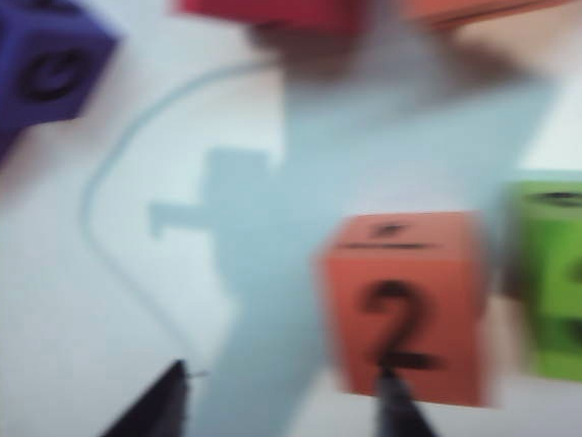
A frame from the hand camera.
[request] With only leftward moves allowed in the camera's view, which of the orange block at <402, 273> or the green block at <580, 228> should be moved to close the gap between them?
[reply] The green block
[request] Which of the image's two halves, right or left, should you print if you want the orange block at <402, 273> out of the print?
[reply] Left
